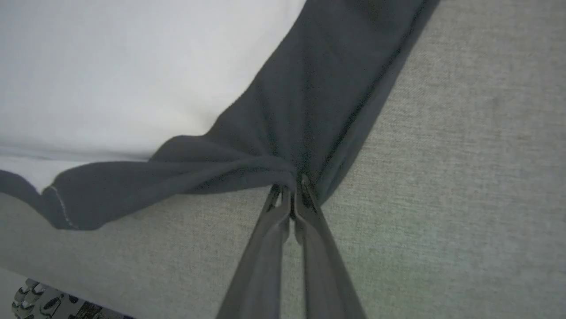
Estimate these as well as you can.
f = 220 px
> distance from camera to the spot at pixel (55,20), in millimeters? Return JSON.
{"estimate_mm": 122}
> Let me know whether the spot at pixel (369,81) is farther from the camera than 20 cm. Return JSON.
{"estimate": false}
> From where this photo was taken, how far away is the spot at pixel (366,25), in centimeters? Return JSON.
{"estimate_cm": 10.0}
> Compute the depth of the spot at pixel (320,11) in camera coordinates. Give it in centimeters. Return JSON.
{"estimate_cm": 10.4}
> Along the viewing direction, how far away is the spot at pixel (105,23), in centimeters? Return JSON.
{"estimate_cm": 12.1}
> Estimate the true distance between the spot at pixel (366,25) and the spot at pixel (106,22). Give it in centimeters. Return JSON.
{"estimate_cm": 14.5}
